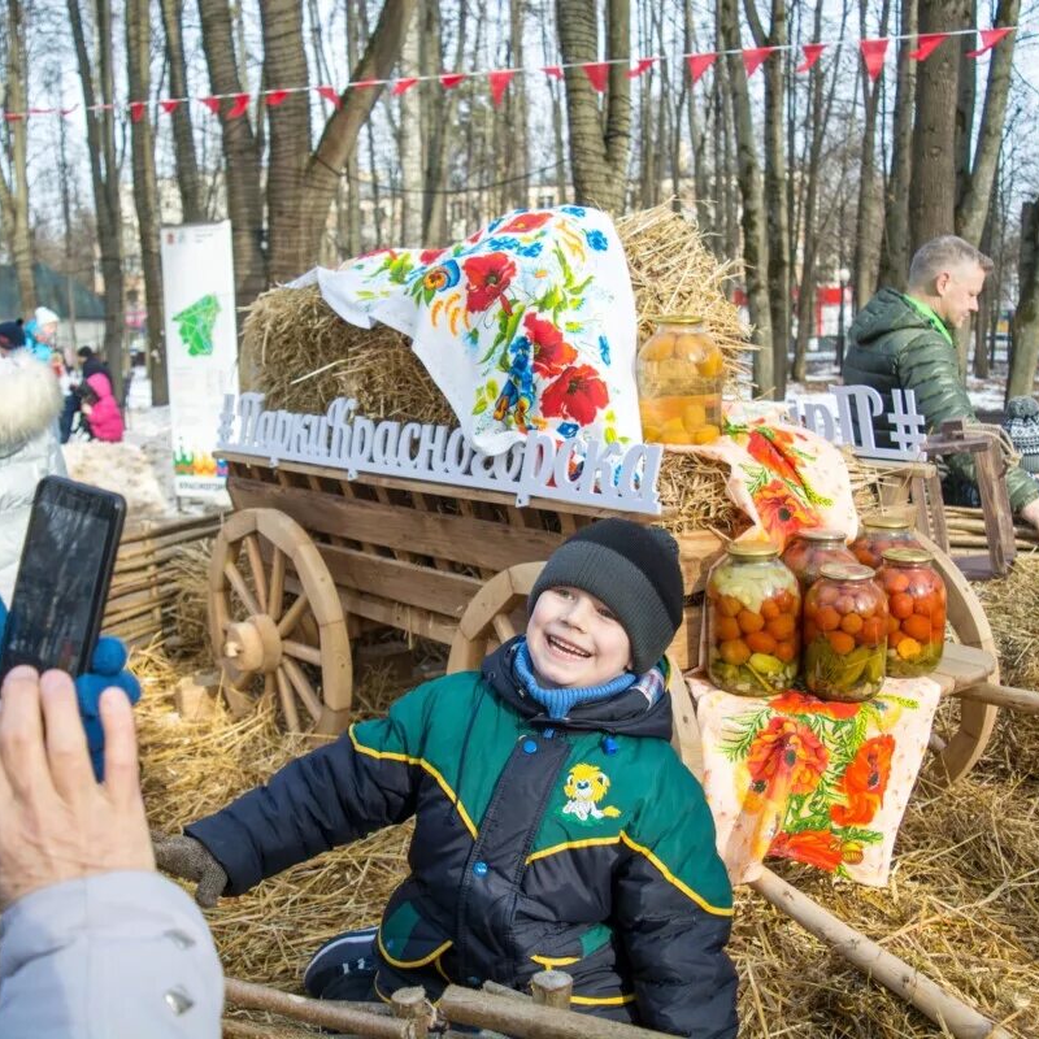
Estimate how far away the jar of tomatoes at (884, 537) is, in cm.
326.0
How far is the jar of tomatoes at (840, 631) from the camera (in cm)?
297.3
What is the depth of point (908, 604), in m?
3.135
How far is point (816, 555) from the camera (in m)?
3.135
